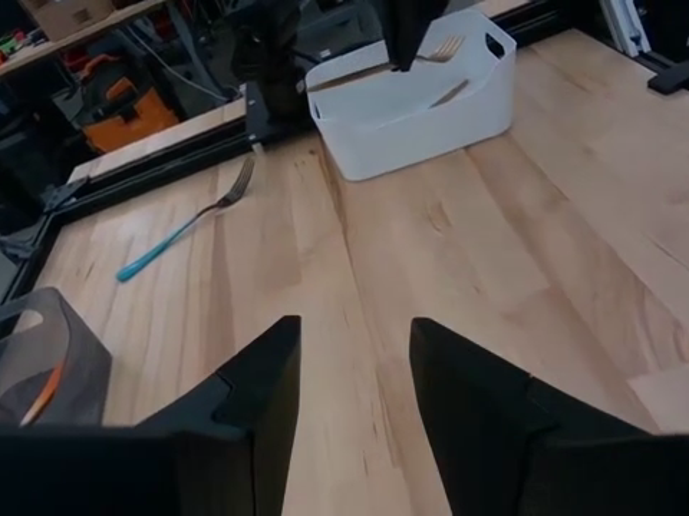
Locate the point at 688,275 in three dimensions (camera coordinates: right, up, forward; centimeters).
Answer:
(22.1, -1.2, 30.8)

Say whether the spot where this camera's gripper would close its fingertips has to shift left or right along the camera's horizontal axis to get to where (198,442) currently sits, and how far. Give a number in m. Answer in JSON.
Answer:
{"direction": "left", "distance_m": 0.017}

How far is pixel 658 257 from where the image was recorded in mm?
325

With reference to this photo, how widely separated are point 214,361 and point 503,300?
23.1 cm

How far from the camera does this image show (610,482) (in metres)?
0.047

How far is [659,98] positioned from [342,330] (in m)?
0.363

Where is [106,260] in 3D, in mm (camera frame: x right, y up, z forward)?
(-284, -3, 539)

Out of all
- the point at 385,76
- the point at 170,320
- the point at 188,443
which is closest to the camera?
the point at 188,443

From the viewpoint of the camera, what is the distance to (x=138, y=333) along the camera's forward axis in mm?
431

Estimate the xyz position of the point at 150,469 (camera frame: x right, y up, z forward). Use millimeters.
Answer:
(-14, -16, 34)

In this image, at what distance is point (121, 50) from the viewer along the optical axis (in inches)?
112.02

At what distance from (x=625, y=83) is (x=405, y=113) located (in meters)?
0.223

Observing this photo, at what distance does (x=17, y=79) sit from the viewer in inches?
108.02

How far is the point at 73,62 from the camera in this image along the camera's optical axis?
3.100 m

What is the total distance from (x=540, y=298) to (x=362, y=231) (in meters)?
0.168

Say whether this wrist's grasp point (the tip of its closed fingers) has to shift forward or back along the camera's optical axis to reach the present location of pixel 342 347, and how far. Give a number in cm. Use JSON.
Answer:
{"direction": "forward", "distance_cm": 23.9}

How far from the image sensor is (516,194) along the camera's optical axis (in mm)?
409

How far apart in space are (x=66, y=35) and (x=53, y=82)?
103.5 cm

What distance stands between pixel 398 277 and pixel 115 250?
1.191 ft

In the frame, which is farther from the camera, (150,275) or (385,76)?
(385,76)

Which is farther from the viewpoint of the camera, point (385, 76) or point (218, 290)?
point (385, 76)

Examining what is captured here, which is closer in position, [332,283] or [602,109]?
[332,283]

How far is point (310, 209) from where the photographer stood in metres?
0.483

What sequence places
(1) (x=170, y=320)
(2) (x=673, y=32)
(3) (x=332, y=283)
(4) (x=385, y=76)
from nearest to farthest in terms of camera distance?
(3) (x=332, y=283)
(1) (x=170, y=320)
(4) (x=385, y=76)
(2) (x=673, y=32)

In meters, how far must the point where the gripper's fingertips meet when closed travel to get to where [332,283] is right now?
0.290

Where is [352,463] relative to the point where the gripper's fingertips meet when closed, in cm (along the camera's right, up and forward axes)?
(0.0, -10.7, 17.6)

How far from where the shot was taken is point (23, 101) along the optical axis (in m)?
2.637
